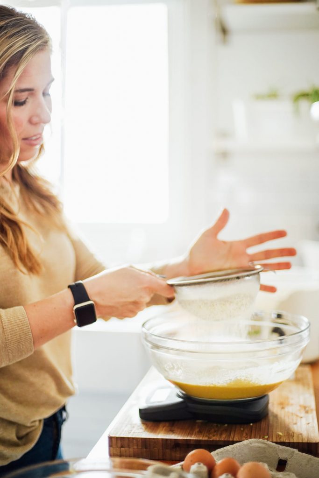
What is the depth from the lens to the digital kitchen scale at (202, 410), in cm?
96.1
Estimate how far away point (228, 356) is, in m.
0.952
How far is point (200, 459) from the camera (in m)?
0.701
